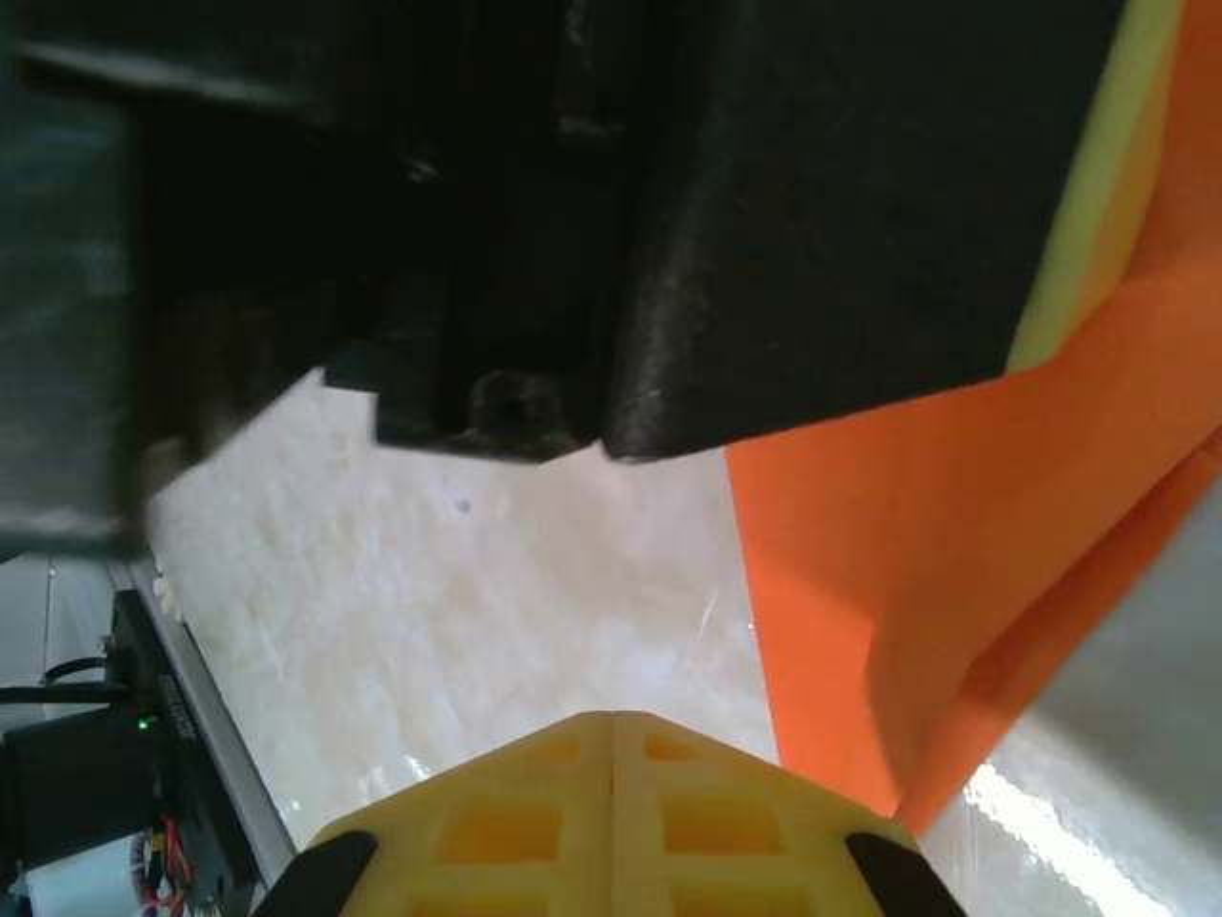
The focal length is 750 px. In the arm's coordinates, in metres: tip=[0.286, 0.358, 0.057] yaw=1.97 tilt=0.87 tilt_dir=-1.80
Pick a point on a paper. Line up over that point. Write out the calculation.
Paper: at (917, 574)
Where the gripper would land: (803, 678)
Offset right in the picture ≈ 0.020 m
Offset up in the picture ≈ 0.020 m
Picture right, in the arm's axes = (cos(yaw), sin(yaw)) = (cos(1.97), sin(1.97)) = (-0.389, 0.921)
Picture up, in the arm's axes = (-sin(yaw), cos(yaw)) = (-0.921, -0.389)
Move = offset right * picture right + offset up * picture up = 0.020 * (-0.389, 0.921) + 0.020 * (-0.921, -0.389) = (-0.026, 0.011) m
New position = tip + move = (0.286, 0.358) + (-0.026, 0.011) = (0.260, 0.369) m
Length of the move = sqrt((-0.026)^2 + 0.011^2) = 0.028 m
Lined up before the move (within 0.02 m)? 0.028 >= 0.02, so no
